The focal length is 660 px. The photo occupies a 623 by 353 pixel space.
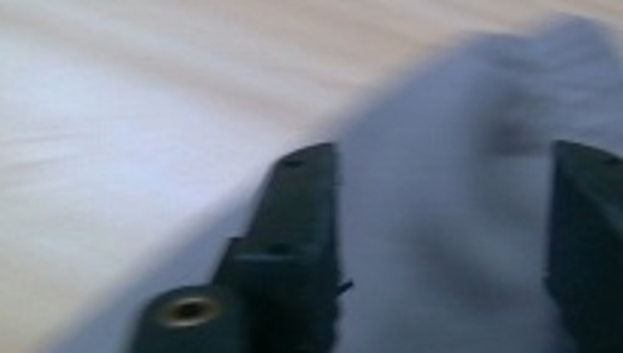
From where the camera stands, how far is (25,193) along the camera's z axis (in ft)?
0.52

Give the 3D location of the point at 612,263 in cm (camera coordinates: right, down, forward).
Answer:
(3.5, 1.0, 7.3)

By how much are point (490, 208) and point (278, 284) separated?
96 millimetres

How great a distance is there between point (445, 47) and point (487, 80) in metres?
0.02

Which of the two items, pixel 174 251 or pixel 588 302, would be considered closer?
pixel 588 302

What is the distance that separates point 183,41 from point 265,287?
0.12 metres

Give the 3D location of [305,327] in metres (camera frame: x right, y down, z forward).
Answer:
(0.000, 0.016, 0.073)

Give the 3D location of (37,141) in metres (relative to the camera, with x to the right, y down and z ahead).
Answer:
(-0.064, -0.009, 0.165)

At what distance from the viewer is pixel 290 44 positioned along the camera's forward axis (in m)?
0.18

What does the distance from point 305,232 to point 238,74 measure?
10.4 cm

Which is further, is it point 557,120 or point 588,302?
point 557,120

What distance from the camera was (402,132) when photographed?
0.539 feet

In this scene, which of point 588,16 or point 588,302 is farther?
point 588,16

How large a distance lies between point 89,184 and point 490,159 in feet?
0.32

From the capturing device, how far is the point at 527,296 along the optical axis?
13.9 centimetres

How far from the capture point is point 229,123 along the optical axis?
0.17 metres

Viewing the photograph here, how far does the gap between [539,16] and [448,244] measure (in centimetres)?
7.9

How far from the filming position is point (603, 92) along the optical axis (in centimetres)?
17.2

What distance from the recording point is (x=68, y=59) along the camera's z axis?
17.6 cm

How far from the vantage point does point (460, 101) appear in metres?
0.17

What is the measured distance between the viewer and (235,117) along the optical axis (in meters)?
0.17
